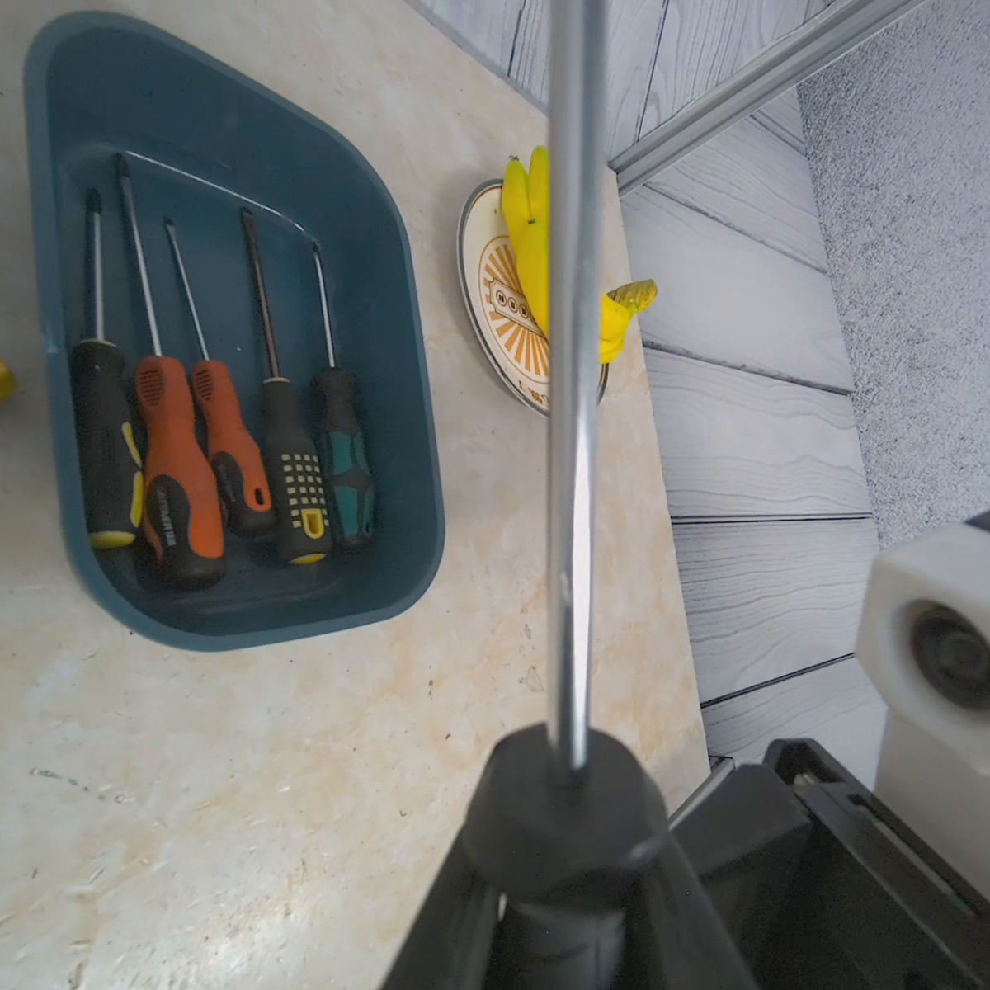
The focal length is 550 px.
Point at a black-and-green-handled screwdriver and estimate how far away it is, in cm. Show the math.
Position in the image: (350, 483)
Opposite edges: (313, 246), (359, 547)
Apparent size = √((359 - 313)² + (547 - 246)²) = 304 px
True size ≈ 17.6 cm
Depth = focal length · true size / apparent size = 550 · 17.6 / 304 = 31.8 cm
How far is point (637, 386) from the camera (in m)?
0.671
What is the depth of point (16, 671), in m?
0.217
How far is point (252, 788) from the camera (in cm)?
27.8
